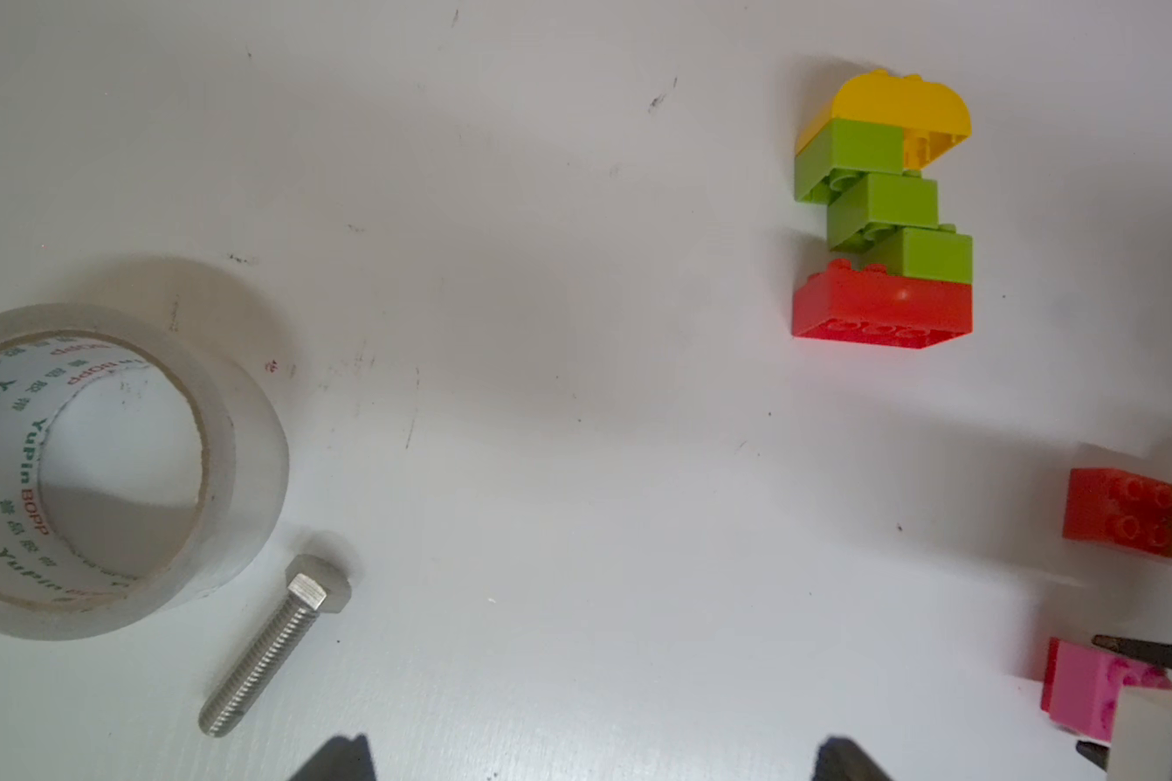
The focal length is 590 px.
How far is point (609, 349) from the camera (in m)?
0.249
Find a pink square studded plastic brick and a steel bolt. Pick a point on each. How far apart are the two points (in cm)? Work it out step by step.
Pink square studded plastic brick: pixel (1086, 676), depth: about 24.8 cm
Steel bolt: pixel (318, 589), depth: about 20.5 cm
Offset in the image plane: about 31.0 cm
Depth offset = 24.8 - 20.5 = 4.3 cm
Total distance = sqrt(offset in the image plane^2 + depth offset^2) = sqrt(31.0^2 + 4.3^2) = 31.3 cm
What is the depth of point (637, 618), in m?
0.243
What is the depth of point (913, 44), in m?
0.282
